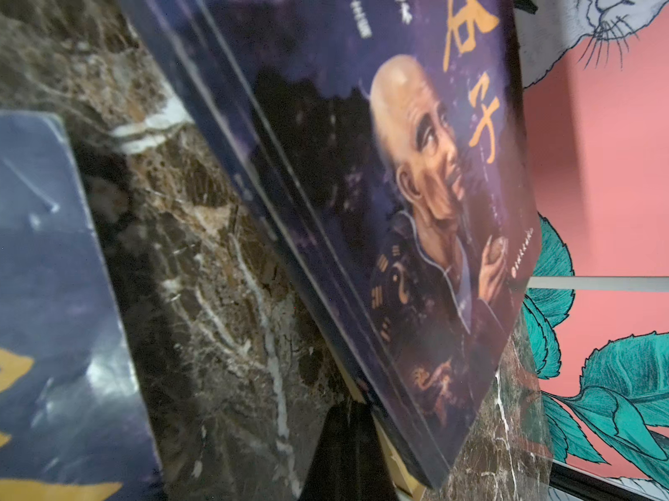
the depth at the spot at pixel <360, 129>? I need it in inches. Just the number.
3.0

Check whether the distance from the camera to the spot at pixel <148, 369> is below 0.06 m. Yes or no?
No

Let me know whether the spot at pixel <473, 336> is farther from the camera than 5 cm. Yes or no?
Yes

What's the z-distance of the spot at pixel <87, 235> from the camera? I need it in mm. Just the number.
79

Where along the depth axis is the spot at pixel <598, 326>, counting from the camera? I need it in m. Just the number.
0.375

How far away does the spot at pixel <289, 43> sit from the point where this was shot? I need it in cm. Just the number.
6.4

